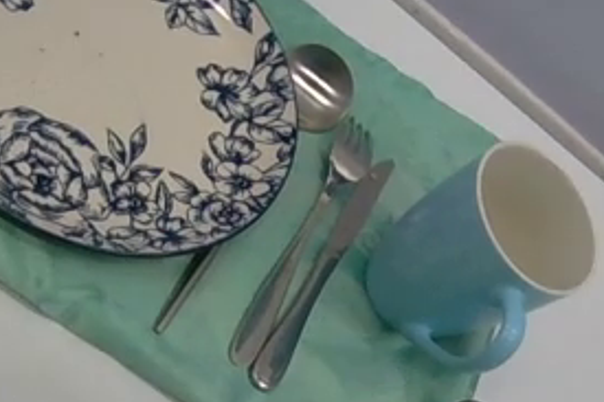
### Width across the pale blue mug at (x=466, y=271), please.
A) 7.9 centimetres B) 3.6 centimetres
A) 7.9 centimetres

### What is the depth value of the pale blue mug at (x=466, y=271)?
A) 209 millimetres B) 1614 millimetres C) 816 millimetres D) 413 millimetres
D) 413 millimetres

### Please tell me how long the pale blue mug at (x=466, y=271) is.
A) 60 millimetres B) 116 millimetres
B) 116 millimetres

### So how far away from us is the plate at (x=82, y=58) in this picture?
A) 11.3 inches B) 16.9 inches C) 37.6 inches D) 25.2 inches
B) 16.9 inches

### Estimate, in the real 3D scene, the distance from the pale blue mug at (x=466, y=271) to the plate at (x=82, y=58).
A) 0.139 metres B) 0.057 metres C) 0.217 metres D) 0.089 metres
C) 0.217 metres

